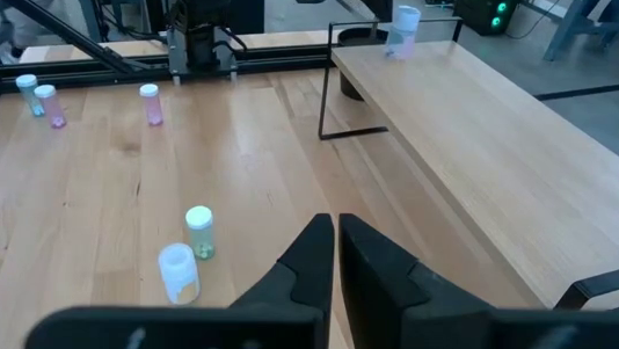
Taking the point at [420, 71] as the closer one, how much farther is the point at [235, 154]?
3.1 inches

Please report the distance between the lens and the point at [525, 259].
10.5 inches

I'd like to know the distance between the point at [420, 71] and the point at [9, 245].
20.8 inches

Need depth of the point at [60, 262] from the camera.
15.6 inches

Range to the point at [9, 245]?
16.0 inches

